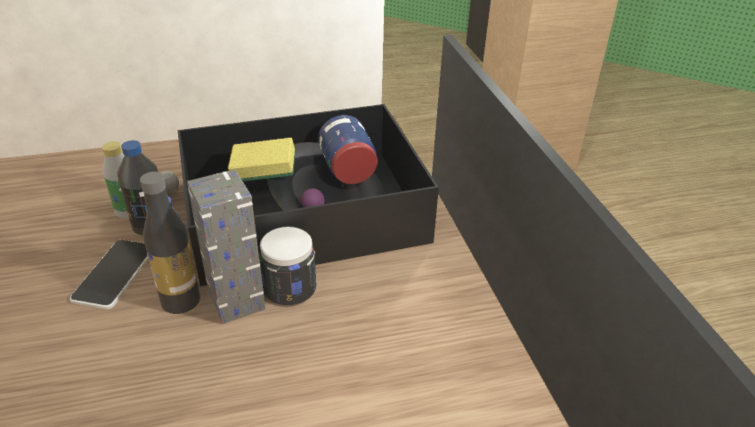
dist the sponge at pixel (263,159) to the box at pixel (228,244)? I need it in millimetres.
256 mm
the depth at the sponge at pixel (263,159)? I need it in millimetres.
1101 mm
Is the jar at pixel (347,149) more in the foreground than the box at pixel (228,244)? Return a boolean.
false
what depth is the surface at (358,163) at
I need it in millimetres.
1131 mm
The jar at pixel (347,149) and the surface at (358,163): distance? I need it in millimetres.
37 mm
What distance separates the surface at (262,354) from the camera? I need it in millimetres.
919 mm
